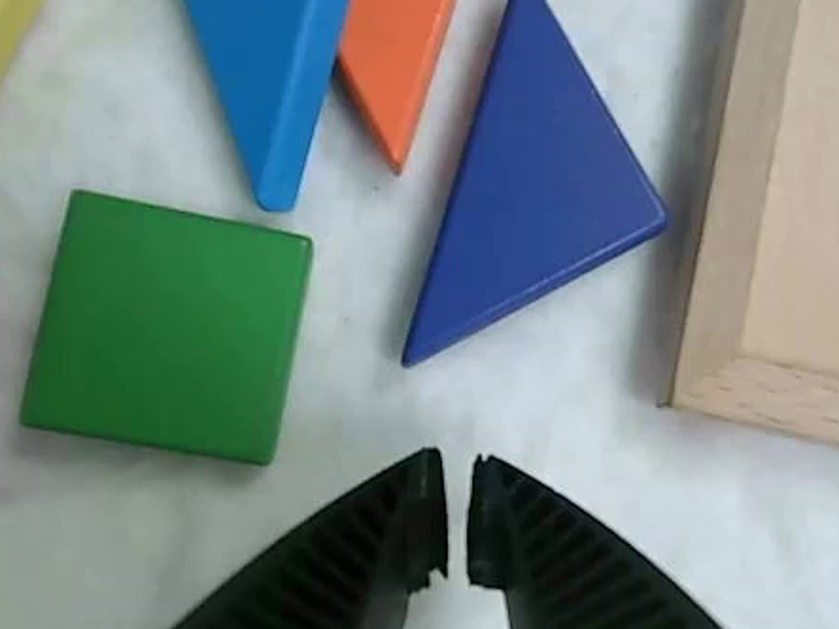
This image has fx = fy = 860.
I'm wondering whether the green square at x=172, y=310 is less wide than 4 in. Reply YES or NO.
YES

Camera-to-green square at x=172, y=310 range (inches)? Tell me briefly.
Depth: 5.7 in.

Distance from the green square at x=172, y=310 to the dark-blue triangle at x=554, y=197 (inches)? Tell me briefly.
Looks like 2.7 in.

